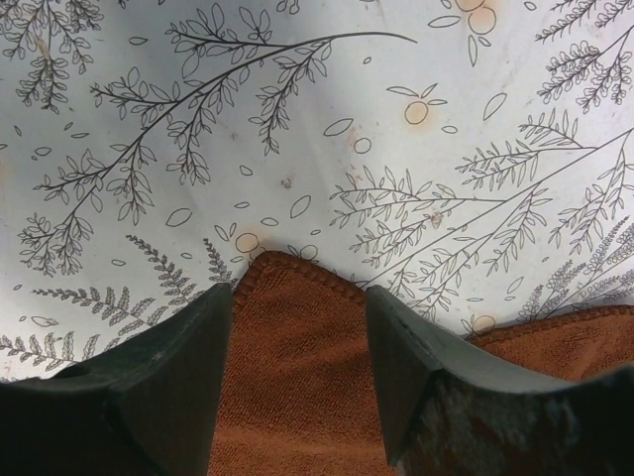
(1) gap between jaw tips and the rust-brown towel at (297,412)?
Solution: Straight-line range from the fingertips to the rust-brown towel at (297,412): 68 millimeters.
